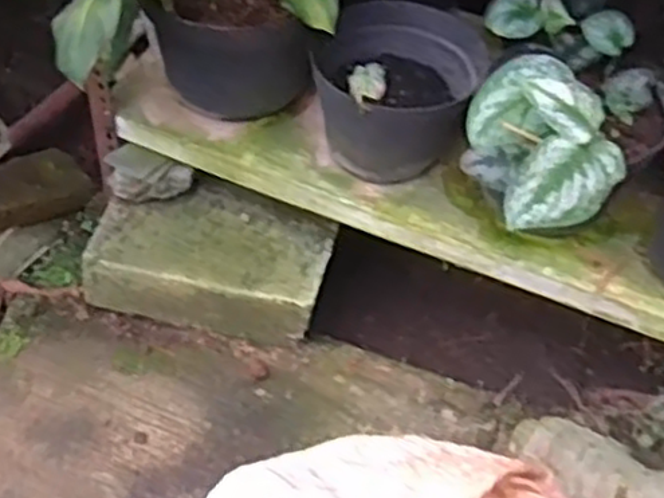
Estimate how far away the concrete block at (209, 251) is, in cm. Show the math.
Edge pixels: (95, 228), (321, 283)
True size ≈ 27.0 cm
Apparent size = √((321 - 95)² + (283 - 228)²) = 233 px
Focal length ≈ 880 px
Depth = focal length · true size / apparent size = 880 · 27.0 / 233 = 102.0 cm
